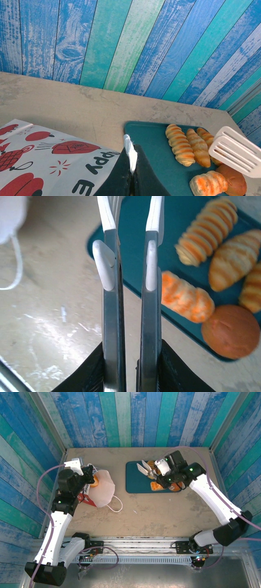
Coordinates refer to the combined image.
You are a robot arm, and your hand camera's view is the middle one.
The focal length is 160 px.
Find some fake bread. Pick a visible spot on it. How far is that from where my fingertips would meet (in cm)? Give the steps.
Where the fingertips would meet: at (132, 347), depth: about 9.6 cm
Fake bread: at (187, 296), depth: about 27.1 cm
Ahead = object depth - fingertip depth = 27.1 - 9.6 = 17.5 cm
Right of the fingertips: about 9.6 cm
Down from the fingertips: about -2.7 cm
Distance = sqrt(ahead^2 + right^2 + down^2) = sqrt(17.5^2 + 9.6^2 + (-2.7)^2) = 20.1 cm
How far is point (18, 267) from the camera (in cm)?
34.6
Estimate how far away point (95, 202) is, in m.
0.355
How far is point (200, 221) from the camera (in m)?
0.299
